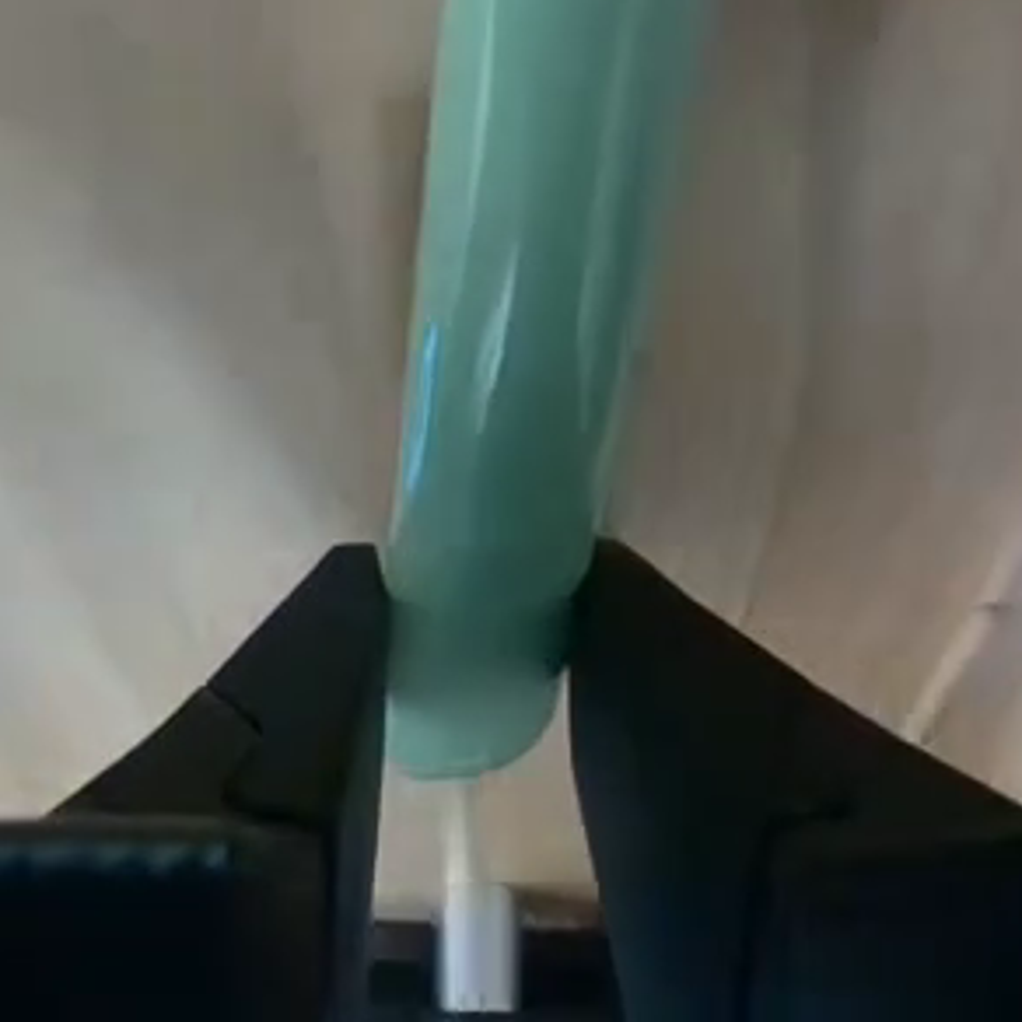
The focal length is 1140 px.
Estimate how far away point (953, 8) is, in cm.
6.8
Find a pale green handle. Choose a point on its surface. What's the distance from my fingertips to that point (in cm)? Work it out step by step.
Where the fingertips would meet: pixel (487, 601), depth ≈ 11.0 cm
Pale green handle: pixel (533, 288), depth ≈ 7.5 cm
Forward = object depth - fingertip depth = 7.5 - 11.0 = -3.5 cm
Right of the fingertips ≈ 0.0 cm
Down from the fingertips ≈ -2.7 cm
Distance = √(forward² + right² + down²) = √((-3.5)² + 0.0² + (-2.7)²) = 4.4 cm
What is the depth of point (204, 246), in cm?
8.6
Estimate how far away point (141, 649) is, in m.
0.134
